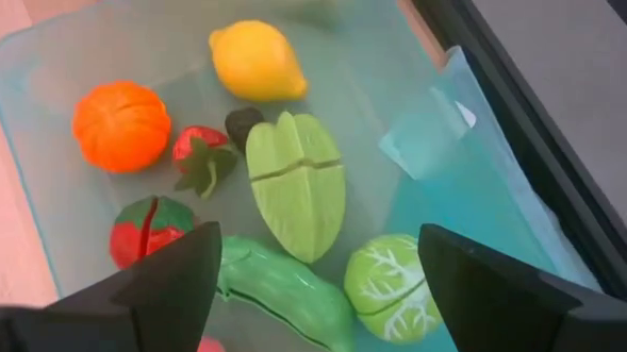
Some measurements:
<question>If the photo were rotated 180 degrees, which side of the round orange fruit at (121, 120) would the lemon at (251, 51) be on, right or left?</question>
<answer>left</answer>
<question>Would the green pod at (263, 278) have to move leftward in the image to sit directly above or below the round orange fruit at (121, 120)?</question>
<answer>yes</answer>
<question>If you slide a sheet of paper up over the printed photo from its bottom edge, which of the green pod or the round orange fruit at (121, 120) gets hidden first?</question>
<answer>the green pod</answer>
